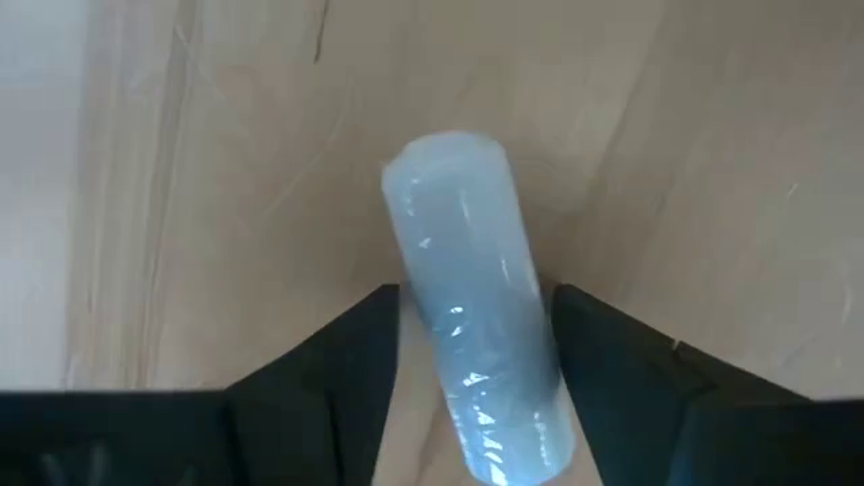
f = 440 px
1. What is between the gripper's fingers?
A pale, shiny tube-shaped object is between the fingers, which appear to be touching or nearly touching it.
2. Euclidean distance, fingertips → the short white tube at column 473, row 353? (in cm) Just the number.
1.3
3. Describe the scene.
A pale, glossy object shaped like a short tube lies at a slant over a light brown wooden surface with visible grain and scratches. Two black gripper fingers reach in from the lower left and lower right, one on each side of it. The image is somewhat blurry.
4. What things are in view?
A pale, shiny tube-shaped object, a wooden surface and two black gripper fingers are in view.
